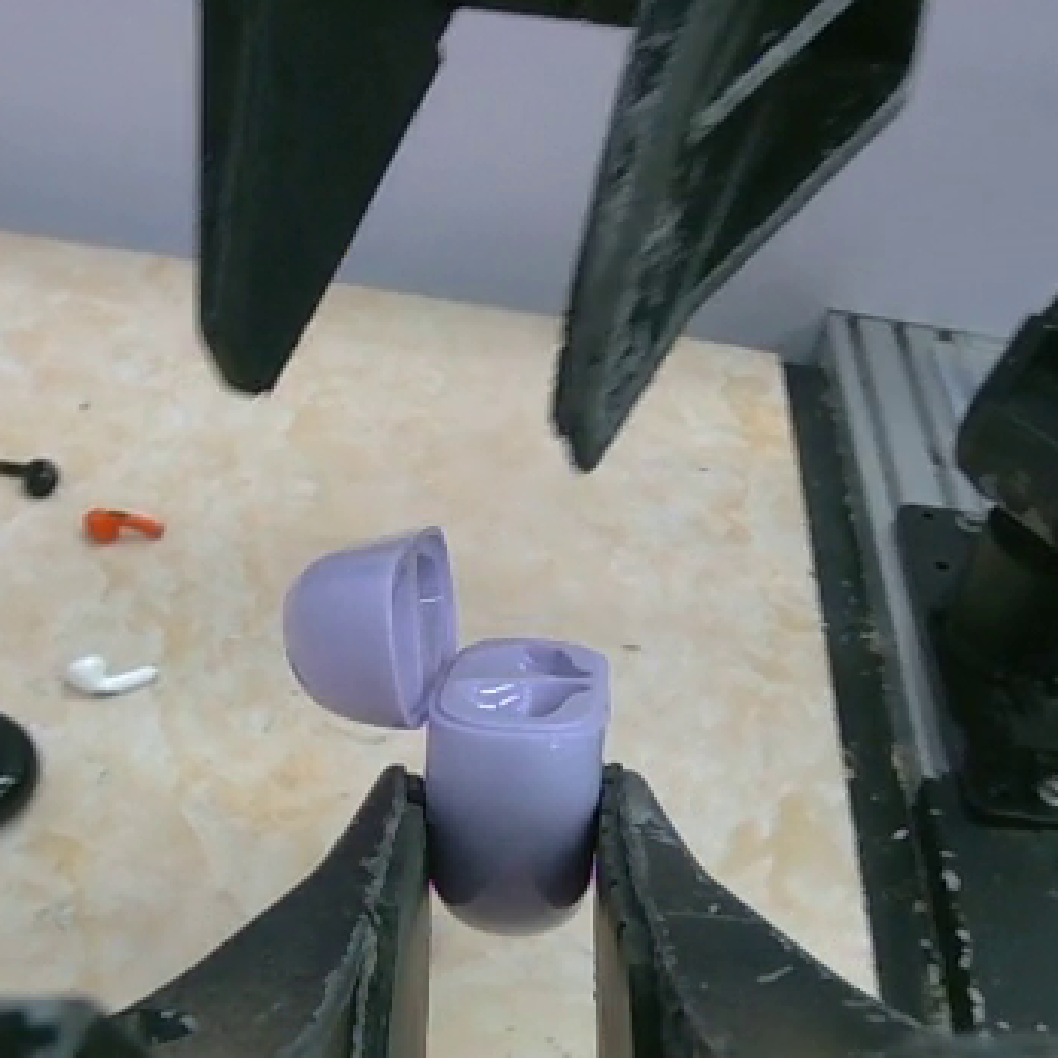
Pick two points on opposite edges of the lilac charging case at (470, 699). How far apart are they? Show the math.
Physical size ≈ 4.5 cm
Endpoints: (370, 545), (588, 878)
Size in the image = √((588 − 370)² + (878 − 545)²) = 398 px
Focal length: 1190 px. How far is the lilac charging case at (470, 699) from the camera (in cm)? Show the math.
Distance = focal length × physical size ÷ size in the image = 1190 × 4.5 ÷ 398 = 13.5 cm
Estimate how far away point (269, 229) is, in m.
0.143
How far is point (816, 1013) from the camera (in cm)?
7.7
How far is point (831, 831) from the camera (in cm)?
44.1
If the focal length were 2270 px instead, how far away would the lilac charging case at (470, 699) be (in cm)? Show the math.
Distance = focal length × physical size ÷ size in the image = 2270 × 4.5 ÷ 398 = 25.7 cm
